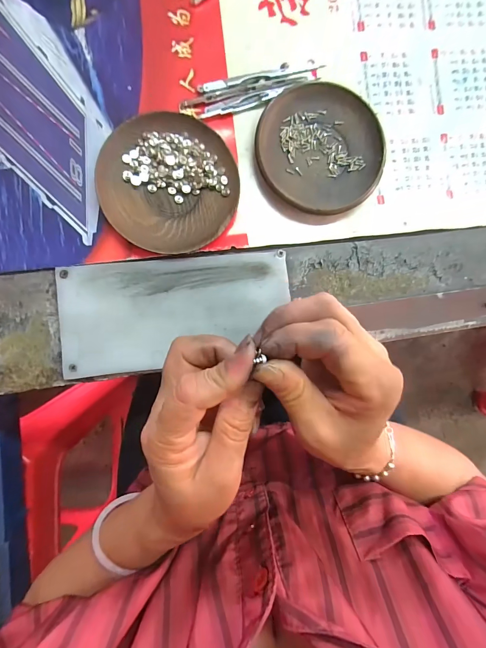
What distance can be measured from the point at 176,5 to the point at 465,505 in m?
0.479

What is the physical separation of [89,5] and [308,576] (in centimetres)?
46.5

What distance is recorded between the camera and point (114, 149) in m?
0.262

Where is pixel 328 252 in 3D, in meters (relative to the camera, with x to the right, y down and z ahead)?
(0.080, -0.066, 0.296)

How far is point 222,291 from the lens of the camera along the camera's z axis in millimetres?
276

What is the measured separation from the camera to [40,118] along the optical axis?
270mm

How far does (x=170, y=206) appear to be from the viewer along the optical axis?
27.7 cm

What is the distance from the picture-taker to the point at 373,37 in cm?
29.9

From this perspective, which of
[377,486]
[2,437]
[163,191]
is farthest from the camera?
[2,437]

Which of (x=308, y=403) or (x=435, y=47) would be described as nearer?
(x=308, y=403)

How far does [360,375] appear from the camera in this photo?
0.155 metres

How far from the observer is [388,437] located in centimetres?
23.6

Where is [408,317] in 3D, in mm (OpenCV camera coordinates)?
(158, -6, 302)

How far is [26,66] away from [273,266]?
0.880 ft

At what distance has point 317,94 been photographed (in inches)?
11.08

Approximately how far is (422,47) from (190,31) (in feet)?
0.726

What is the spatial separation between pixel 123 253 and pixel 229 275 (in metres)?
0.093

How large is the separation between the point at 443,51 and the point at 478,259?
0.205 m

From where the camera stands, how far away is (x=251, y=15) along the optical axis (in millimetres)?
288

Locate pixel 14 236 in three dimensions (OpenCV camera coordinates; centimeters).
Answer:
(-19.2, -7.3, 26.6)

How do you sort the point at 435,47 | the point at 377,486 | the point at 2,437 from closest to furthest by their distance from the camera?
the point at 377,486 → the point at 435,47 → the point at 2,437

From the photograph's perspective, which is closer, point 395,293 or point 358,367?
point 358,367

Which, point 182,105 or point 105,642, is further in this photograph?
point 182,105
